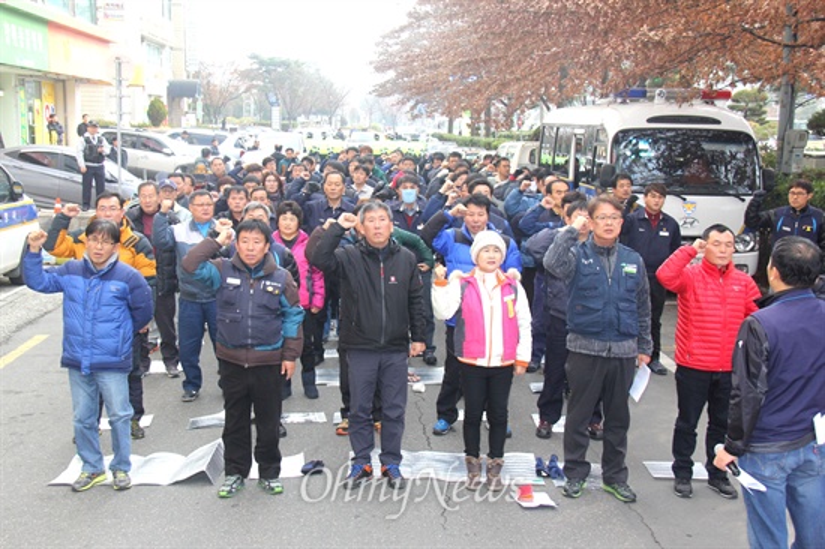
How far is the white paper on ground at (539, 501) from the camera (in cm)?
530.3
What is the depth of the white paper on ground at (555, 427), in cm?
686.7
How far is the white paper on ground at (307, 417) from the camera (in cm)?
691.8
